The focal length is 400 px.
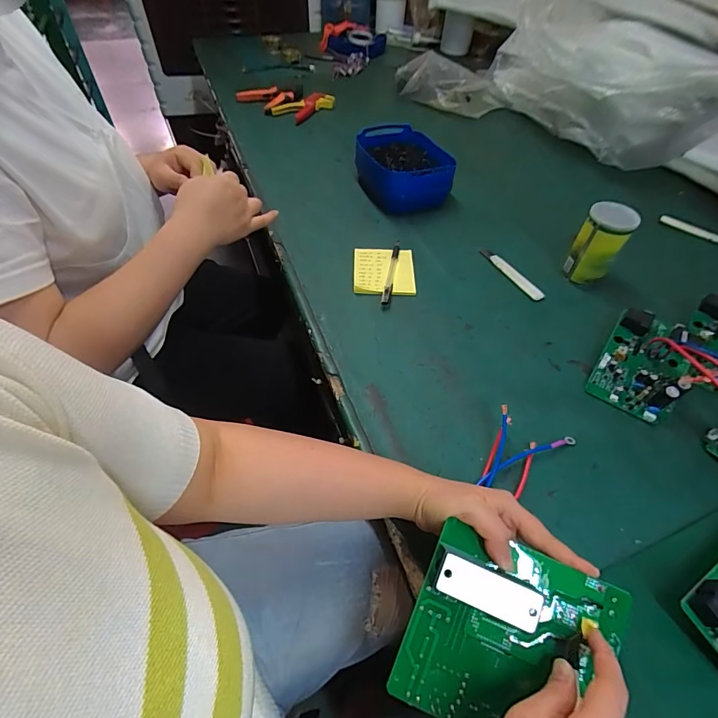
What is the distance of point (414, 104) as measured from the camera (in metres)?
1.102

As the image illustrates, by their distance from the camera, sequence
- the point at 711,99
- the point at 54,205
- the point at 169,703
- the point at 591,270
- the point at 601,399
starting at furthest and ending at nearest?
the point at 711,99 → the point at 591,270 → the point at 601,399 → the point at 54,205 → the point at 169,703

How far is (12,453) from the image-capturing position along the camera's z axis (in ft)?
0.560

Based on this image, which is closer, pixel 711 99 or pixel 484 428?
pixel 484 428

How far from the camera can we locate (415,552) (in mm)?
394

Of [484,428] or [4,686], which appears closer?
[4,686]

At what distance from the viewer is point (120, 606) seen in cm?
18.1

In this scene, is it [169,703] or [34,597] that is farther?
[169,703]

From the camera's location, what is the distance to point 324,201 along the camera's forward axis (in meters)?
0.814

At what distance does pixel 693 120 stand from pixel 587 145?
185mm

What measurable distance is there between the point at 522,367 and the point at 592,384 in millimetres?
89

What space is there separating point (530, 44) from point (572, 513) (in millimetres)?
1062

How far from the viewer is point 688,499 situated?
0.440 metres

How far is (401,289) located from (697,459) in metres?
0.427

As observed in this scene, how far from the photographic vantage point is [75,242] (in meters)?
0.446

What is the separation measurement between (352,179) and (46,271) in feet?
2.007

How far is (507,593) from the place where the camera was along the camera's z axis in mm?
307

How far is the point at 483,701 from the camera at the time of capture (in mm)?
307

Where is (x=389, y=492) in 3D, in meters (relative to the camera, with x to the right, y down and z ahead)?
(0.027, 0.119, 0.360)

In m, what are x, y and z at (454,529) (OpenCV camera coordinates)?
(0.080, 0.143, 0.338)

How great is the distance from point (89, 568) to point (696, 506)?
547 millimetres

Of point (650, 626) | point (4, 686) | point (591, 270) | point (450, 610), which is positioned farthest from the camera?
point (591, 270)

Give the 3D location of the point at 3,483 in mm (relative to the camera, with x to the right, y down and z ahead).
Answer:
(-144, 50, 164)
